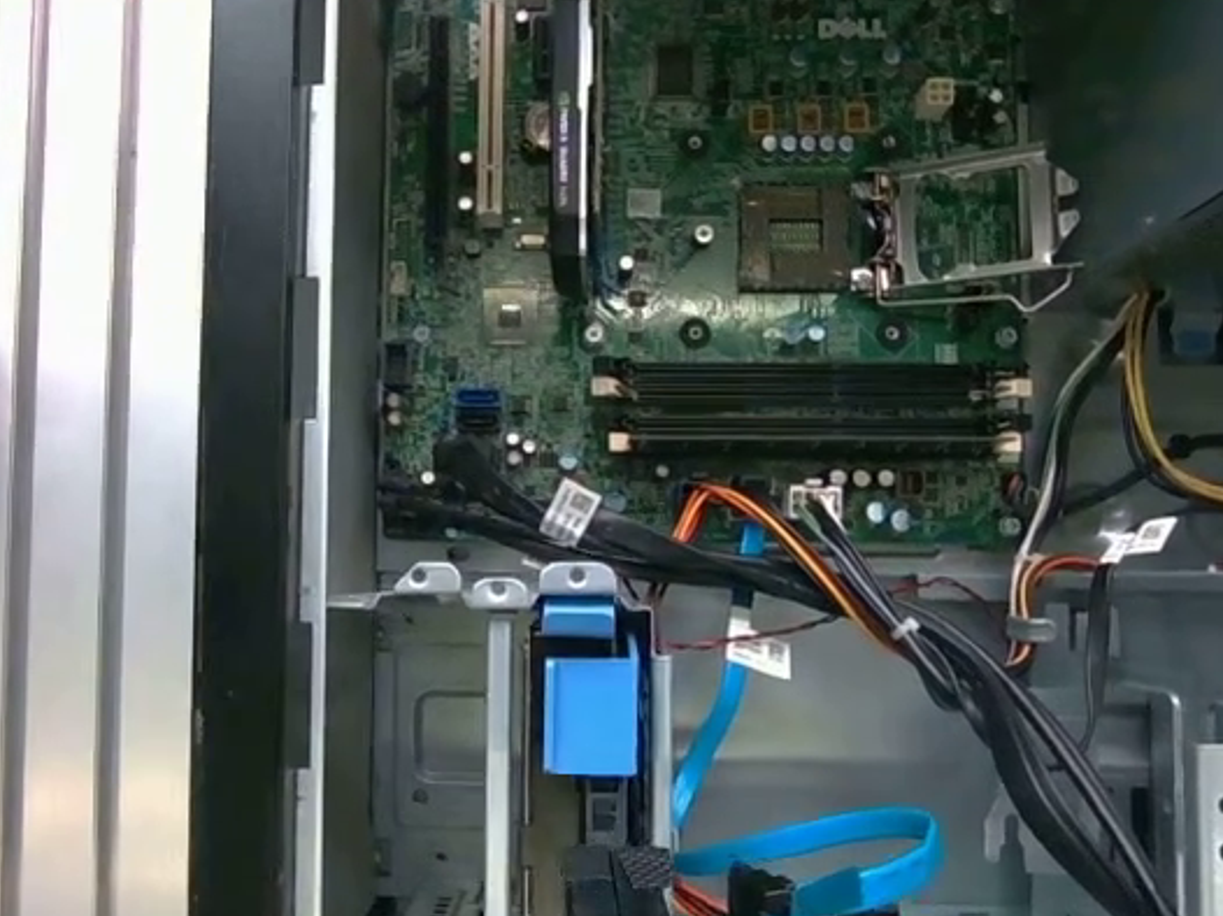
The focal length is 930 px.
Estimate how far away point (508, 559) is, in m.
0.36
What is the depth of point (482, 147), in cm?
34.4
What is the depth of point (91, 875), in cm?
37.0
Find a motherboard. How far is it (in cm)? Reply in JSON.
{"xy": [647, 280], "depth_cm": 35.4}
